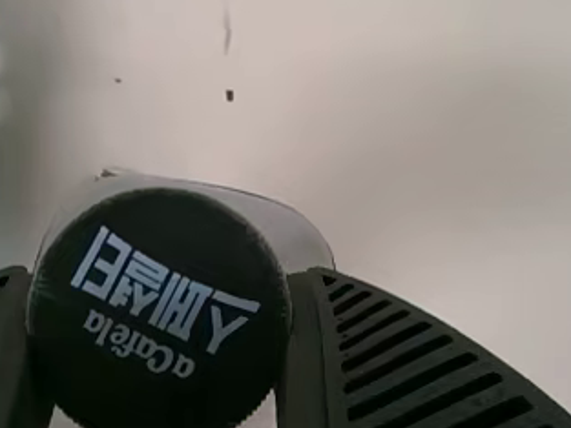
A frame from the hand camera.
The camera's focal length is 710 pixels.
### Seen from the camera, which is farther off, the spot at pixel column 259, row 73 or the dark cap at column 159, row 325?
the spot at pixel column 259, row 73

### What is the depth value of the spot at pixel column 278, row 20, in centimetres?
about 38.7 centimetres

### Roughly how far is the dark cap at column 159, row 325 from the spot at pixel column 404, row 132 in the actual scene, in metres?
about 0.289 metres

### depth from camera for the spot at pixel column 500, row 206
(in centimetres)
about 36.8 centimetres

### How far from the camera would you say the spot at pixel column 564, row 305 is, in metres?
about 0.356 metres

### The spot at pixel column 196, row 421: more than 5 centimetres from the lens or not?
yes

